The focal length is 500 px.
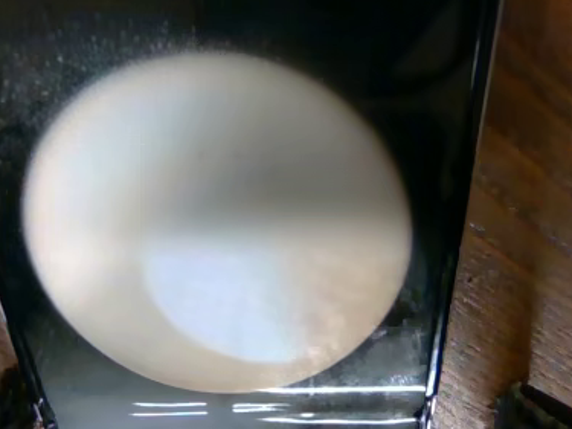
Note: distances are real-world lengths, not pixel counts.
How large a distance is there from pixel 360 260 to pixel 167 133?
0.03 m

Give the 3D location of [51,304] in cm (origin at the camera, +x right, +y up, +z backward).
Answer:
(-3.6, -1.4, -7.5)

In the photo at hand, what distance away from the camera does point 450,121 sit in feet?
0.21

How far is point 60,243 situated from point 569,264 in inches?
3.15

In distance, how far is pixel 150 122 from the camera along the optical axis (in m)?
0.06

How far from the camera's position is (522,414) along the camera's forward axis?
90mm

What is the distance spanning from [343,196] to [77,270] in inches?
1.57

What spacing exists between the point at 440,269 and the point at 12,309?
0.07m

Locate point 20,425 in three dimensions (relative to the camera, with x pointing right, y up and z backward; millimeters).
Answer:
(-48, -38, -87)

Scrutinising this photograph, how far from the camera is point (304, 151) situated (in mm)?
63

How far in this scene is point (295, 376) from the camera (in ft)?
0.27

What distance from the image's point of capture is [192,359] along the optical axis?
0.08 metres

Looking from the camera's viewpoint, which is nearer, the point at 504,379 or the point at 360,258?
the point at 360,258

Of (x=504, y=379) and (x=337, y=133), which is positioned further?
(x=504, y=379)

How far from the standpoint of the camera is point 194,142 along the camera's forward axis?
63 mm

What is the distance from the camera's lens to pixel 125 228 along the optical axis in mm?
67

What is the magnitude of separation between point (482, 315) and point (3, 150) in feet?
0.26

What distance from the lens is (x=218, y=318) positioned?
7.4 centimetres

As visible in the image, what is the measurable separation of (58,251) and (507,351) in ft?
0.26

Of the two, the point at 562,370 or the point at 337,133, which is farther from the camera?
the point at 562,370

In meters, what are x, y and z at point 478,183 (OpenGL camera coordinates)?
(0.029, 0.005, -0.075)
